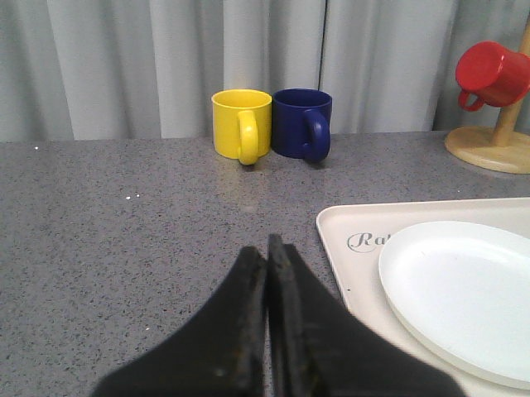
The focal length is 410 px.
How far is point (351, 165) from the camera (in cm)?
58.7
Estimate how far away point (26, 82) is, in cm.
63.7
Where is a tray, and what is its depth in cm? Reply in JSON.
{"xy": [354, 231], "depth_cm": 44.2}
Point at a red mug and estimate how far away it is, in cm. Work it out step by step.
Location: (492, 72)
Endpoints: (490, 41), (496, 106)
Span in the image = √((496 − 490)² + (106 − 41)²) = 65 px
Physical span ≈ 8.5 cm
Distance = focal length × physical span ÷ span in the image = 410 × 8.5 ÷ 65 = 53.6 cm
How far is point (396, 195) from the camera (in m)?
0.51
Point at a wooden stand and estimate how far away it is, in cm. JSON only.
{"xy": [498, 149], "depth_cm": 61.0}
